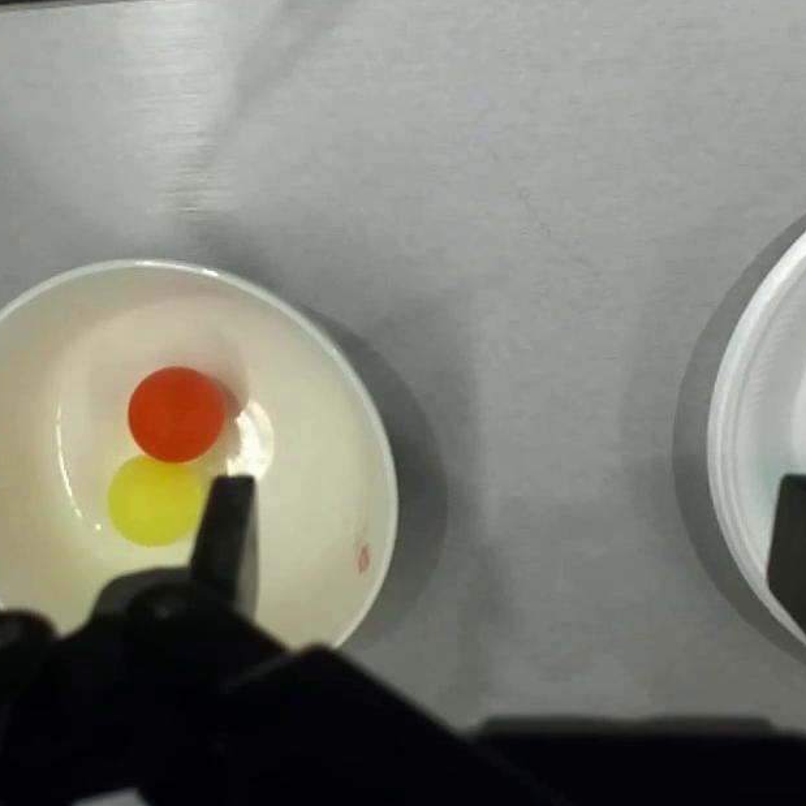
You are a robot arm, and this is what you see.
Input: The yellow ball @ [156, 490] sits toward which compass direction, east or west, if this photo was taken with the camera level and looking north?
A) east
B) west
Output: B
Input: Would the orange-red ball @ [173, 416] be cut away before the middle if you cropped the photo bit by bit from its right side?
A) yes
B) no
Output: B
